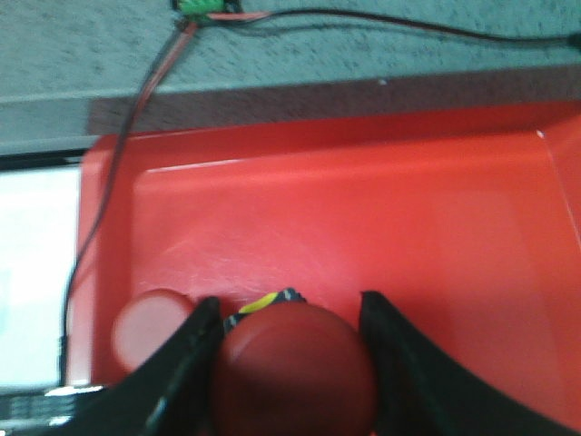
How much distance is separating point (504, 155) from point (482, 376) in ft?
0.481

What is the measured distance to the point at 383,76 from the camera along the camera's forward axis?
0.736 ft

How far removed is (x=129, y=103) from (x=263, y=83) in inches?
2.71

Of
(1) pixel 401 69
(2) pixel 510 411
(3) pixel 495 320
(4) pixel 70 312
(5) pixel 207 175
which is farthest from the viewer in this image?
(5) pixel 207 175

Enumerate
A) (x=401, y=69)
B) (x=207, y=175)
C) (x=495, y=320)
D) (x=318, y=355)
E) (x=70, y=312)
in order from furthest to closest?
(x=207, y=175) > (x=495, y=320) > (x=70, y=312) > (x=401, y=69) > (x=318, y=355)

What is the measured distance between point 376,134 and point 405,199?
0.156 ft

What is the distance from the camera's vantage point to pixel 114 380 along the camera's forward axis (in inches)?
9.69

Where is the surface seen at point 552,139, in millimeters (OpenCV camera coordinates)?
(178, -46, 304)

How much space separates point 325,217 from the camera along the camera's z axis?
29.7 centimetres

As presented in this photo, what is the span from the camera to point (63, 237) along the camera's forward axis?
297mm

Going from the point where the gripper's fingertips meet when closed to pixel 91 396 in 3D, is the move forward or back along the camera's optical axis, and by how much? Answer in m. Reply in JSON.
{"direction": "forward", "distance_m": 0.083}

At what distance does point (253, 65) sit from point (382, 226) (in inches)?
5.31

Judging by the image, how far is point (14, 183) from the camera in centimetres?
31.2

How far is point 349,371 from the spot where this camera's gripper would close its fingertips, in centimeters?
2.9

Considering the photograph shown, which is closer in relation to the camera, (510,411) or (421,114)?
(510,411)

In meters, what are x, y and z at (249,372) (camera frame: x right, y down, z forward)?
(-0.008, 0.032, 0.088)

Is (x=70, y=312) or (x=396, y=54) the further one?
(x=70, y=312)

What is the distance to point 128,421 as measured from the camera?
64 mm

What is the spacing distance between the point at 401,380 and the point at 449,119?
24.2 centimetres

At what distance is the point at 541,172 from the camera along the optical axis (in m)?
0.306

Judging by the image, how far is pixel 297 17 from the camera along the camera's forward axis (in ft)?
0.772

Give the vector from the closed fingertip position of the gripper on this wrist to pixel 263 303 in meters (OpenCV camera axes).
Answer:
(-0.012, 0.005, 0.054)

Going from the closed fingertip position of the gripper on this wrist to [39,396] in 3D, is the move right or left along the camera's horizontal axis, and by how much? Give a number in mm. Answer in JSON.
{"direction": "left", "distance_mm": 113}

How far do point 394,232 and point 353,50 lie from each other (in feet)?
0.401

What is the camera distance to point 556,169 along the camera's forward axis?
304 millimetres

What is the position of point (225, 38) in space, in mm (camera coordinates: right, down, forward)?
(-32, -87, 231)

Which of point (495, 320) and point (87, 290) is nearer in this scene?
point (87, 290)
